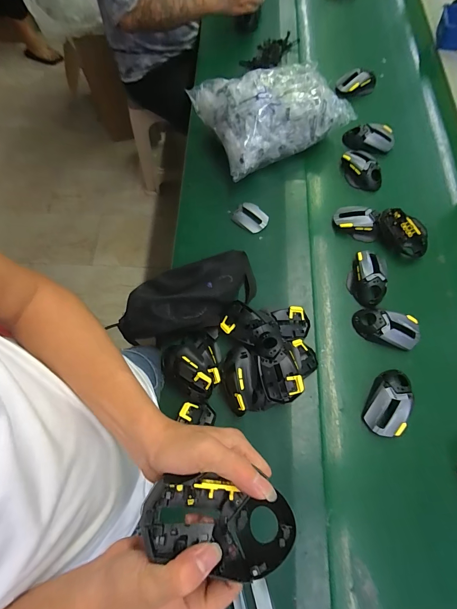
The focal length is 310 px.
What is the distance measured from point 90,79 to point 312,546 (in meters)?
1.968

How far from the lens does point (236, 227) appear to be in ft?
2.262

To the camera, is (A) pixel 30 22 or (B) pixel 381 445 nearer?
(B) pixel 381 445

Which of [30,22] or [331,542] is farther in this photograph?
[30,22]

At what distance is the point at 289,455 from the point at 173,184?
50.75 inches

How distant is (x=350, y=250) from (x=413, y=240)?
0.130 meters

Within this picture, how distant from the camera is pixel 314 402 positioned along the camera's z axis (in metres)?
0.552

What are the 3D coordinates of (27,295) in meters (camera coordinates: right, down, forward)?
(-0.205, -0.009, 0.320)

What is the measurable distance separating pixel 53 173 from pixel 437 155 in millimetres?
1759

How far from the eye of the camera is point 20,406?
26.5cm

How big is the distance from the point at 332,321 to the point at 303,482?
0.289 m

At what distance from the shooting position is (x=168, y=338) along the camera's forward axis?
610 mm

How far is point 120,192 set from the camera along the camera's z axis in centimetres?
158.3

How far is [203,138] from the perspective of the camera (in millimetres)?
745

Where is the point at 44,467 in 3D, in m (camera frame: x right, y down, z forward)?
(-0.153, 0.135, 0.261)

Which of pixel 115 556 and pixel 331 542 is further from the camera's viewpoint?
pixel 331 542

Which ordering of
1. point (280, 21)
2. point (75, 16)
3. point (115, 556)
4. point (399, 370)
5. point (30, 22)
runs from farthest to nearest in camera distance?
point (30, 22) > point (75, 16) > point (280, 21) > point (399, 370) > point (115, 556)

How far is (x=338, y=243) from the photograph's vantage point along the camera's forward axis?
2.180 feet

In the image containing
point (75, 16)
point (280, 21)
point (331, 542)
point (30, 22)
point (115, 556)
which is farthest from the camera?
point (30, 22)

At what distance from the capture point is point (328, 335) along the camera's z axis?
59.8 centimetres

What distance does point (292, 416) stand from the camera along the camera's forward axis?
1.779ft

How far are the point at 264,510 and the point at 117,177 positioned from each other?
1.660 meters

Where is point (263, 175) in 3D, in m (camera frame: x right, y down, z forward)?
(0.085, -0.311, 0.742)
